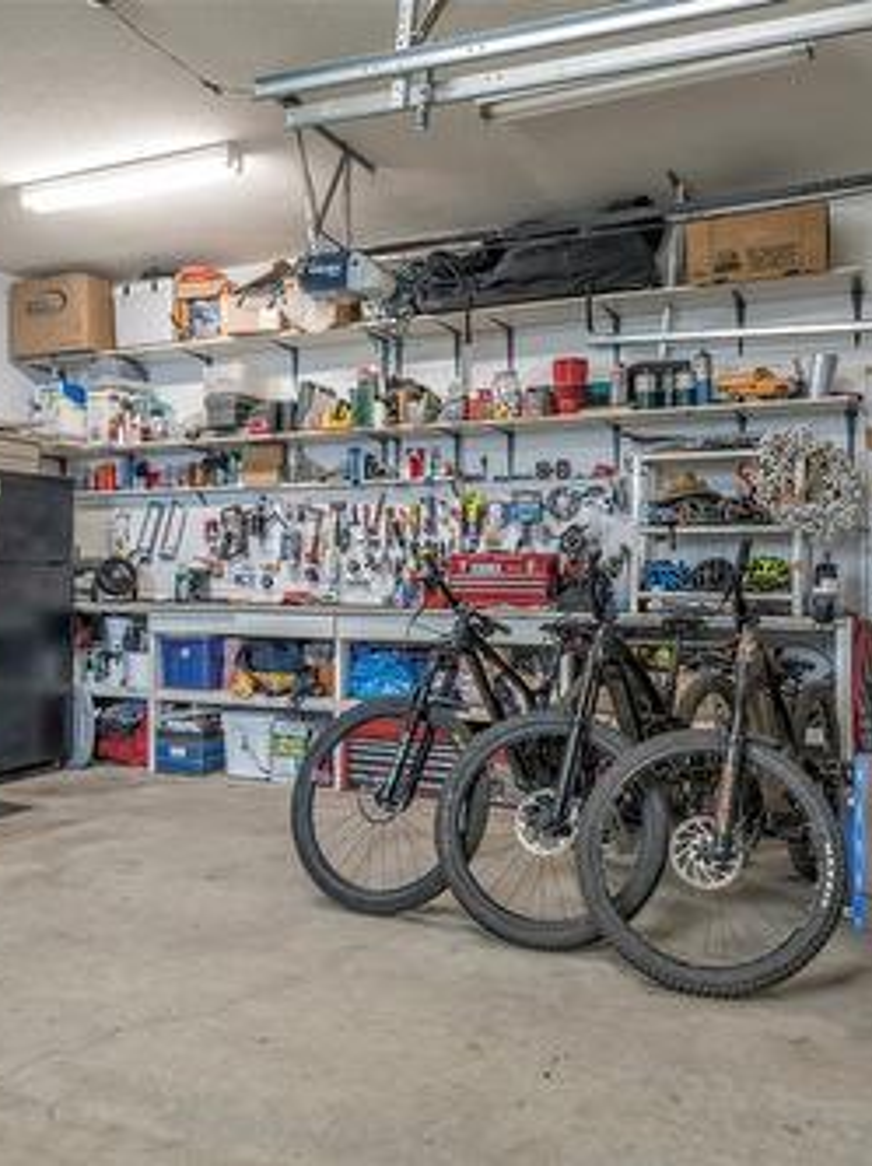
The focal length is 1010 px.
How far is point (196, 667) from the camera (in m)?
5.61
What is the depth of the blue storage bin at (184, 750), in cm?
557.4
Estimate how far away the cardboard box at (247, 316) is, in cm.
566.0
